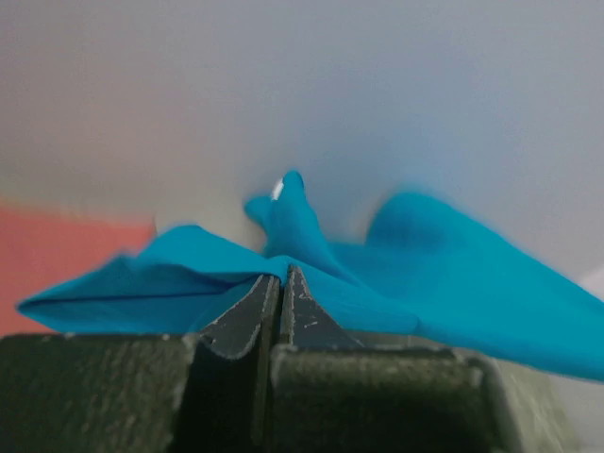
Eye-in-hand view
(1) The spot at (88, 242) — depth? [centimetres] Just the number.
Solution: 47.4
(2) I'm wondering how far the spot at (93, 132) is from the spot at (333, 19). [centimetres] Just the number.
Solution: 34.7
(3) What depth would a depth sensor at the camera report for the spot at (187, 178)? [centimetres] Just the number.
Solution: 56.4
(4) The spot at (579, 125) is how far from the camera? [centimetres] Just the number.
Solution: 50.3
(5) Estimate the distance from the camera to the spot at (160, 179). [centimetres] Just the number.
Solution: 56.3
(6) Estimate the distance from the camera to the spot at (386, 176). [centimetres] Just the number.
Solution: 56.8
